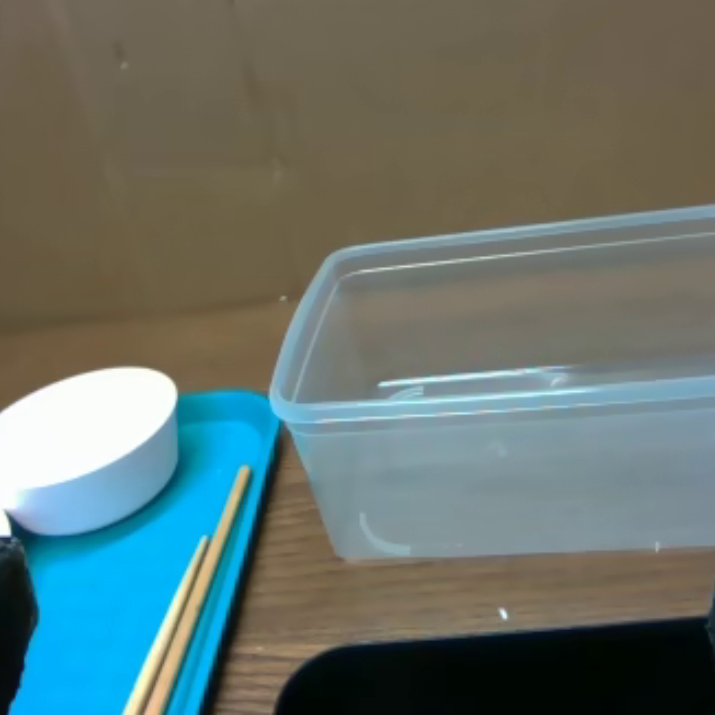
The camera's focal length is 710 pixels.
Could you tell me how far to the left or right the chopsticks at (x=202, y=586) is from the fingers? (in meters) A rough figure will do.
0.08 to the left
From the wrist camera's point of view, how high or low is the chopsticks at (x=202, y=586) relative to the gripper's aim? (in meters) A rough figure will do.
0.19 down
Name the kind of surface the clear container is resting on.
A brown wood-grain surface
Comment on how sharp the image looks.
Slightly soft and blurry
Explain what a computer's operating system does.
It manages the computer's hardware and lets other programs run.
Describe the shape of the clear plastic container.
It is a rectangular open-topped box with rounded corners.
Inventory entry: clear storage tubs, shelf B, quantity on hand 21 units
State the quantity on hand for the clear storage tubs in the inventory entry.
There are 21 units on hand.
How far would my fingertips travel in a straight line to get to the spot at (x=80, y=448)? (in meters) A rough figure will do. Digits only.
0.34
